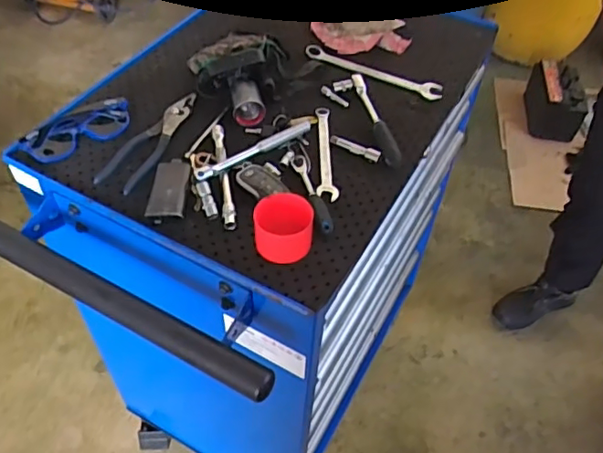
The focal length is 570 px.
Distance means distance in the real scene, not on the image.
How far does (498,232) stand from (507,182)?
0.958ft

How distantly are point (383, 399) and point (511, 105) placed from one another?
1525mm

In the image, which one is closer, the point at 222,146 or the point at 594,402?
the point at 222,146

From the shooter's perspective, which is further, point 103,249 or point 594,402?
point 594,402

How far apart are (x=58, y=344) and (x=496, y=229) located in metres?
1.448

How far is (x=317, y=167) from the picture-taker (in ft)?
2.462

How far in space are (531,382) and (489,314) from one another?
0.763 feet

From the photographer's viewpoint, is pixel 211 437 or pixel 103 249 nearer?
pixel 103 249

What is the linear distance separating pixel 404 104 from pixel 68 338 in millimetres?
1251

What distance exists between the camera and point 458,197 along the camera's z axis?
2.045 meters

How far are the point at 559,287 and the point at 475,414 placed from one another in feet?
1.495

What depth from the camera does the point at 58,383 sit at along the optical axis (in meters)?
1.509

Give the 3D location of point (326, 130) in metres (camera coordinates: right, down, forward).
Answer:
(0.035, -0.135, 0.798)

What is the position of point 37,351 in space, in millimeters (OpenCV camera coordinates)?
(-742, 351, 1601)

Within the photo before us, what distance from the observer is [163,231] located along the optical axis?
26.62 inches

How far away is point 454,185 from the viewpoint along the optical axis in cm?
209.5

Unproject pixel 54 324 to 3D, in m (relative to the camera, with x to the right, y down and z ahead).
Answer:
(-0.723, 0.287, 1.664)

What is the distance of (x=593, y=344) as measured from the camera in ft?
5.386

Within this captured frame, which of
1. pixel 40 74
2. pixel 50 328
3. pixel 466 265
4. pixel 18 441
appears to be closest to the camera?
pixel 18 441

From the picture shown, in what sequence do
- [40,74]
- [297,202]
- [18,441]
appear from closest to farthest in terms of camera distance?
[297,202] < [18,441] < [40,74]

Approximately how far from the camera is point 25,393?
150.0 centimetres

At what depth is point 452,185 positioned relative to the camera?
2090mm

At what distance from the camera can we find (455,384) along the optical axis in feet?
5.206
